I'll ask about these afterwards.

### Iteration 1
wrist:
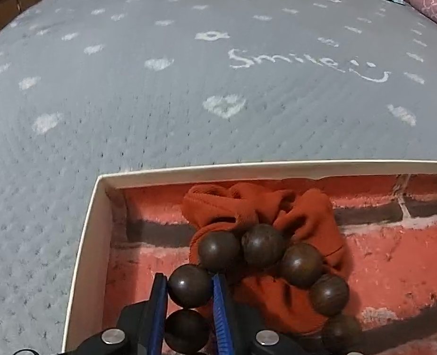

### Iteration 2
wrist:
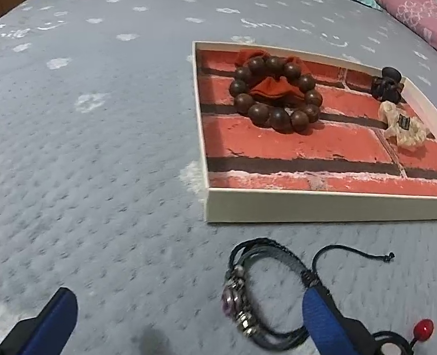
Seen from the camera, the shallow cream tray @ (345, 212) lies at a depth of 19.4 centimetres.
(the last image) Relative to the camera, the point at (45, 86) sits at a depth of 29.7 centimetres.
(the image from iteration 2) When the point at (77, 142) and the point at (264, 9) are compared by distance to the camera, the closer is the point at (77, 142).
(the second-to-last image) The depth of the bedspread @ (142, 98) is 29.0 centimetres.
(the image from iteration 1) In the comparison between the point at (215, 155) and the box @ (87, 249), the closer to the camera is the box @ (87, 249).
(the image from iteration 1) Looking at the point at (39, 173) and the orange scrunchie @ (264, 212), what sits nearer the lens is the orange scrunchie @ (264, 212).
